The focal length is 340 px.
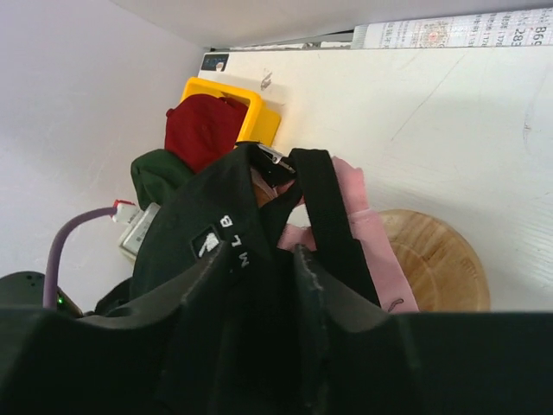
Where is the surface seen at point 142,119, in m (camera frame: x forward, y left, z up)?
(0.747, 0.299, 0.206)

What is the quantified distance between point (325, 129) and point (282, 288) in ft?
1.098

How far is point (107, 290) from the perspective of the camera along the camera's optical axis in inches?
33.12

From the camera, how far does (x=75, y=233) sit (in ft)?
2.463

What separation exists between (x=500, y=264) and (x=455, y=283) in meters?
0.038

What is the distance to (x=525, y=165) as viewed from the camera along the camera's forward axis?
26.6 centimetres

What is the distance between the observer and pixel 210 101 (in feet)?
1.734

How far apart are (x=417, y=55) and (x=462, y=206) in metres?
0.169

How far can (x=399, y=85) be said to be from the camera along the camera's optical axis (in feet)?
1.190

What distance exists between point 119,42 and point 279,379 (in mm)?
747

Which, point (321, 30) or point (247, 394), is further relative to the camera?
point (321, 30)

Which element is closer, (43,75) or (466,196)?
(466,196)

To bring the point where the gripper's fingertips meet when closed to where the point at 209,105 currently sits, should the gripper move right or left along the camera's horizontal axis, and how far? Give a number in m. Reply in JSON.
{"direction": "left", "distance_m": 0.099}

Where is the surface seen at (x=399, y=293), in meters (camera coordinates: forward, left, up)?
(0.169, -0.061, -0.040)

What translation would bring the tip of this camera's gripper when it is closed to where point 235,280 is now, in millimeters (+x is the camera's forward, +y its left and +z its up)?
(-13, 10, -11)

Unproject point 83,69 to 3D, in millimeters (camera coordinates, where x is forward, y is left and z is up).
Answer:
(652, 377, 279)

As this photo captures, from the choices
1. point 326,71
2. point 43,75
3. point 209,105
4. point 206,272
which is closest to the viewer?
point 206,272

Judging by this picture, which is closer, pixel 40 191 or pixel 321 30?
pixel 321 30

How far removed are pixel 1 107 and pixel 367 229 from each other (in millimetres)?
719

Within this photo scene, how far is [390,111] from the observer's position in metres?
0.367

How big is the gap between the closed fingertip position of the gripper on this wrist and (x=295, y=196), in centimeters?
3.2

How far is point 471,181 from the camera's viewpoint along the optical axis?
295mm

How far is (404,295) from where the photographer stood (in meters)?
0.169

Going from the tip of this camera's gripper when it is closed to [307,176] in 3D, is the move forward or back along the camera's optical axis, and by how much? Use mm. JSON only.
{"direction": "forward", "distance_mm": 19}

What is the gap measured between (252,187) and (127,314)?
0.305ft

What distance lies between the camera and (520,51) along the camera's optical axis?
0.925 ft

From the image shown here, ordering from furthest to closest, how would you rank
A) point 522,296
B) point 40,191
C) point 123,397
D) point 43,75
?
1. point 40,191
2. point 43,75
3. point 522,296
4. point 123,397
